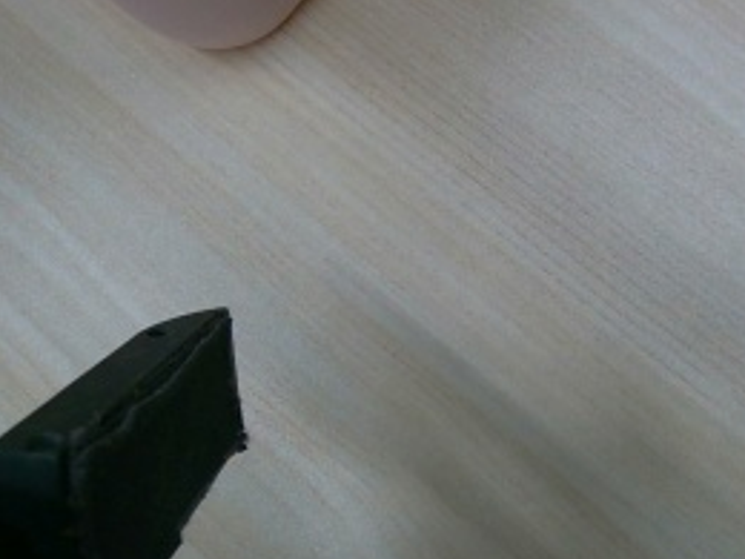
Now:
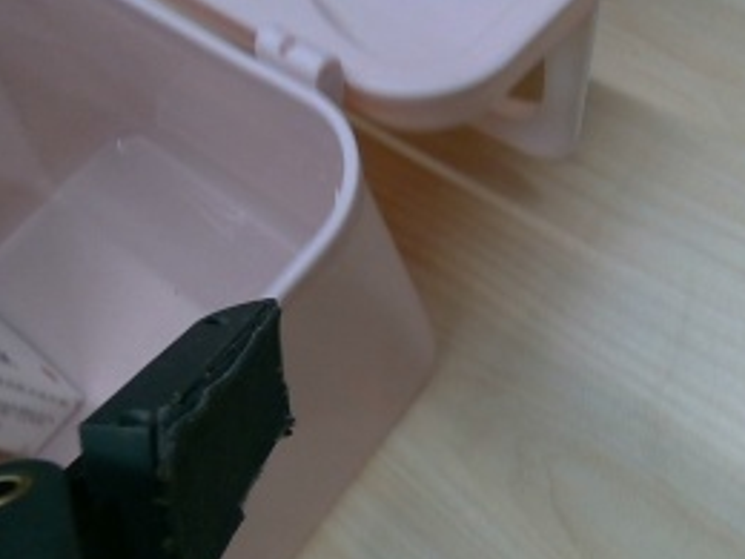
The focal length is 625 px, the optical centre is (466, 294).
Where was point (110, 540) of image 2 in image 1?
on the gripper
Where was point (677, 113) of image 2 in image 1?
out of view
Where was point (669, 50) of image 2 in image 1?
out of view
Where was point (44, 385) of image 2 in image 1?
out of view
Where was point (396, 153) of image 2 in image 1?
out of view
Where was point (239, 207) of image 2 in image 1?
out of view
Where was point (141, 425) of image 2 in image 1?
on the gripper
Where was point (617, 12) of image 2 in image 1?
out of view
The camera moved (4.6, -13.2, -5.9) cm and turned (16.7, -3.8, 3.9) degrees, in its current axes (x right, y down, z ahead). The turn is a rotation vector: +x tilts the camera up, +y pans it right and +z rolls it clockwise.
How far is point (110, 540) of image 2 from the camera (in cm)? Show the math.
Same point in image 1: it moves with the camera, so can't triangulate
Depth by eye ≈ 6.6 cm
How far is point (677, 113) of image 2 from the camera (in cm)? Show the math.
Same point in image 1: out of view, so can't triangulate
Depth by eye ≈ 27.1 cm
